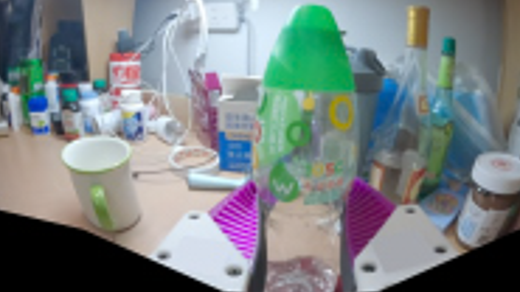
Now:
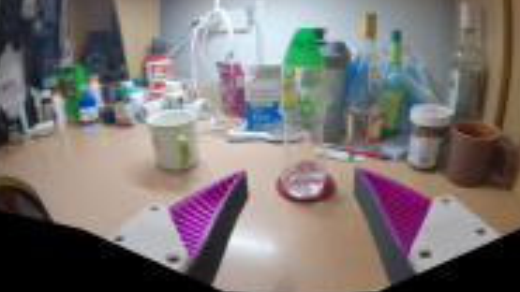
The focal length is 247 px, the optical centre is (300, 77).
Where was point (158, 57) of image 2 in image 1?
[123, 57]
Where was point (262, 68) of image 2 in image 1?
[246, 84]
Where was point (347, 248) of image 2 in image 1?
out of view
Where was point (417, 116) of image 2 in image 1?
[483, 175]
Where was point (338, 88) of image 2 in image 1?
[362, 125]
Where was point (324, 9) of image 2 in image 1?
[338, 8]
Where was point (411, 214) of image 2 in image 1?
on the gripper
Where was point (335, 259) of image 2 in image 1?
out of view
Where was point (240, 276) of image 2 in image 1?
out of view
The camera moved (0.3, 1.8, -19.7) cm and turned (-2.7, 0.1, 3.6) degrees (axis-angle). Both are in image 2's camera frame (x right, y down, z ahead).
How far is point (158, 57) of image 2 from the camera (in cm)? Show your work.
Same point in image 1: (123, 57)
Lens distortion: too large to triangulate
Estimated depth ≈ 70.5 cm
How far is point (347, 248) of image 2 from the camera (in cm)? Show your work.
Same point in image 1: out of view, so can't triangulate
Estimated depth ≈ 22.4 cm
